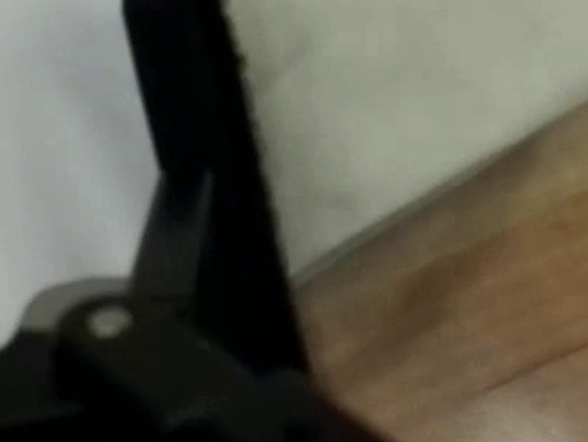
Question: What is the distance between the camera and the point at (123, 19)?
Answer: 0.174 m

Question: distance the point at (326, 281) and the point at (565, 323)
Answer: 0.045 m

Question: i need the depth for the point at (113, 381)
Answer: 0.106 m

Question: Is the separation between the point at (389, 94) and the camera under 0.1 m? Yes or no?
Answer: No

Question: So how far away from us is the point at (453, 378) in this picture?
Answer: 0.206 m

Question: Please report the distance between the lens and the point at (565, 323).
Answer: 0.203 m

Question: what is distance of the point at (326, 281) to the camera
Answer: 0.203 m

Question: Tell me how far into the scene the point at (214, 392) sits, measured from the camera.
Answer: 0.098 m

